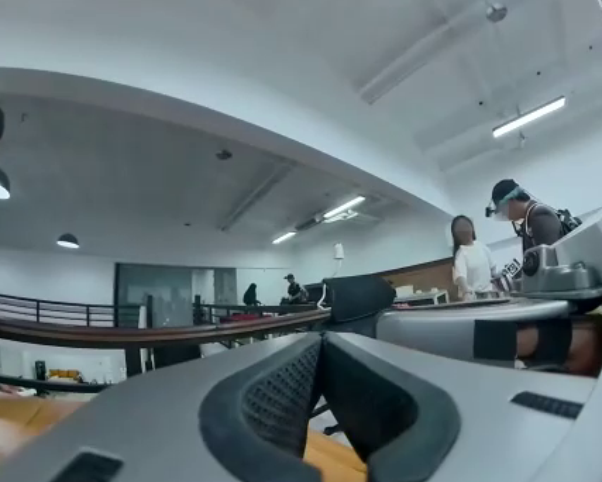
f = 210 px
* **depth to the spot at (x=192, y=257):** 546.4 cm
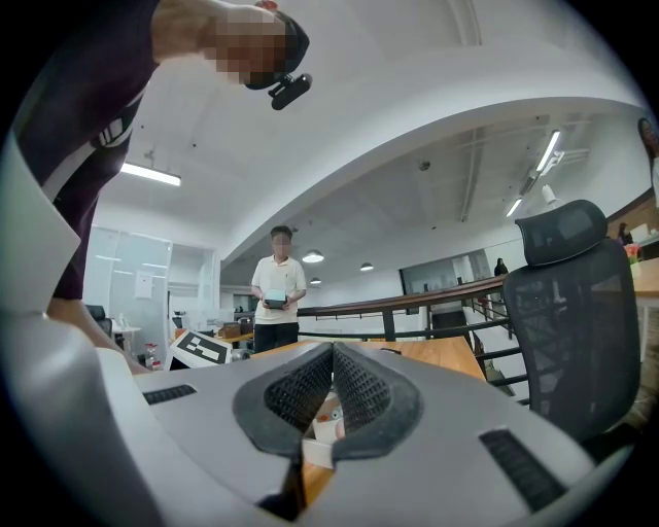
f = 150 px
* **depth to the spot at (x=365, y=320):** 565.0 cm
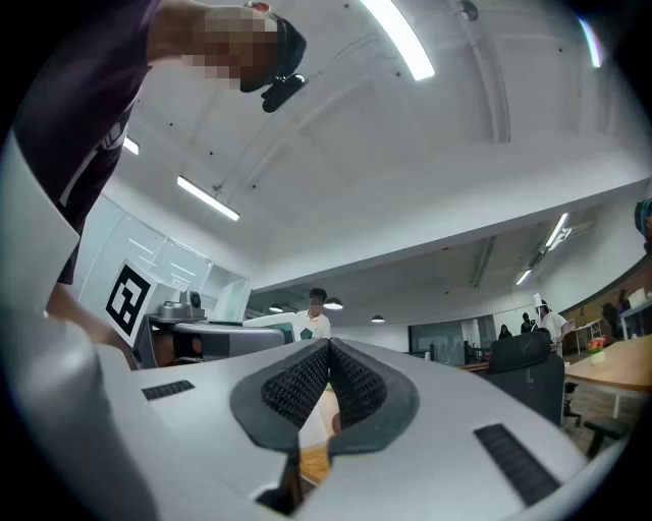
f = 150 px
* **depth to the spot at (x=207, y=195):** 228.9 cm
